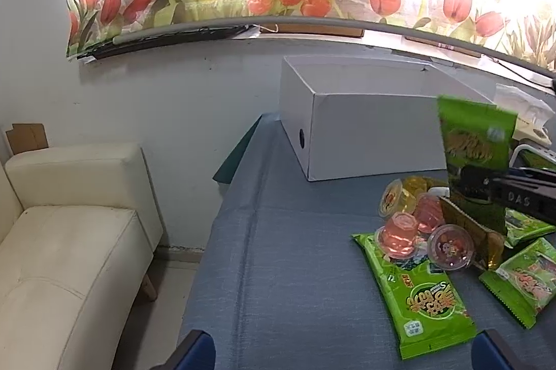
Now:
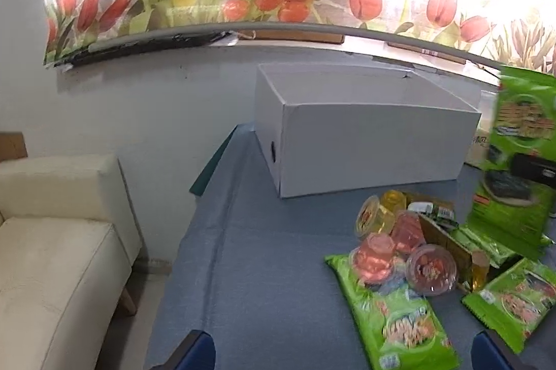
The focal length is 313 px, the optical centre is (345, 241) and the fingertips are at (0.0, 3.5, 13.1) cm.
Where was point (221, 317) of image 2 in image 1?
[255, 289]
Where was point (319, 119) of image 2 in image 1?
[346, 108]
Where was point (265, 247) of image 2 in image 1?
[296, 226]
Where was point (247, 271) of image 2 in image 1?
[279, 247]
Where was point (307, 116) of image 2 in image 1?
[335, 106]
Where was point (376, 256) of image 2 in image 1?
[400, 234]
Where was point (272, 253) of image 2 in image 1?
[303, 231]
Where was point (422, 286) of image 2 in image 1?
[442, 262]
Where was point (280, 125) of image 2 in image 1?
[309, 113]
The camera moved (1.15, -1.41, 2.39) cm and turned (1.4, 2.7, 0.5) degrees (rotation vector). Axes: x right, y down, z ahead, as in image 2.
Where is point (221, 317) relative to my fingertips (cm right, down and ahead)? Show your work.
In image 1: (255, 289)
Lens distortion: too large to triangulate
Estimated depth: about 24.5 cm
Right of the camera: about -10.6 cm
Down from the camera: about 6.4 cm
From the fingertips = (right, down, depth) - fingertips = (-10.6, 6.4, 24.5) - (0.0, 3.5, 13.1) = (-10.6, 2.9, 11.4) cm
If I closed now, would that point be between the fingertips? no
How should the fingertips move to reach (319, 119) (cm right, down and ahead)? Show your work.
In image 1: (346, 108)
Lens distortion: too large to triangulate
Estimated depth: about 31.5 cm
Right of the camera: about -2.8 cm
Down from the camera: about -13.0 cm
From the fingertips = (right, down, depth) - fingertips = (-2.8, -13.0, 31.5) - (0.0, 3.5, 13.1) = (-2.8, -16.5, 18.4) cm
If I closed now, would that point be between the fingertips? no
